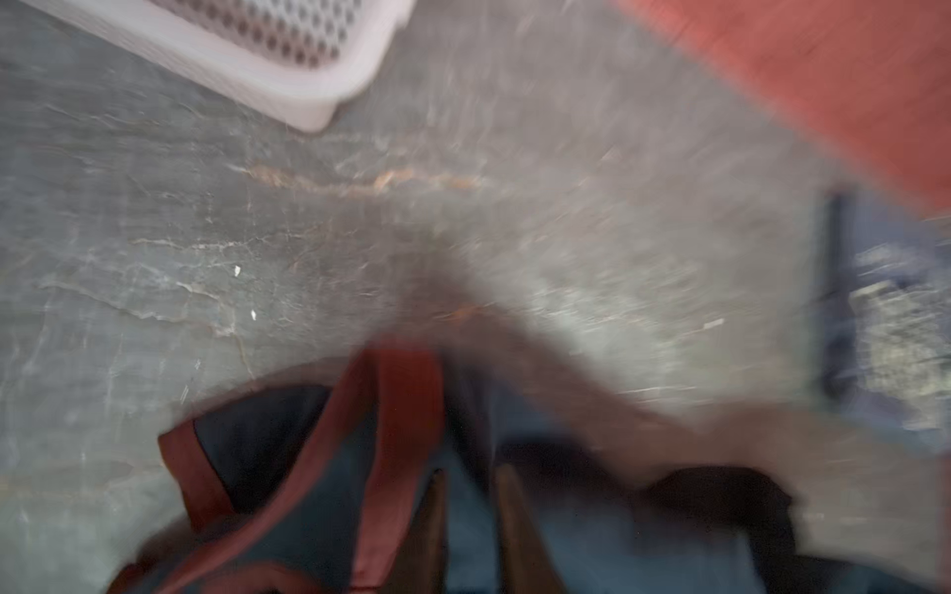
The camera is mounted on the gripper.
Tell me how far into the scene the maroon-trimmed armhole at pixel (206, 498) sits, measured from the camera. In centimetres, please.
Estimated at 19.2 centimetres.

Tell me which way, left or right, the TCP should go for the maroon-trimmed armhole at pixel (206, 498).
The maroon-trimmed armhole at pixel (206, 498)? left.

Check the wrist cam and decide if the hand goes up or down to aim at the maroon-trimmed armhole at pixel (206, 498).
I'd say down.

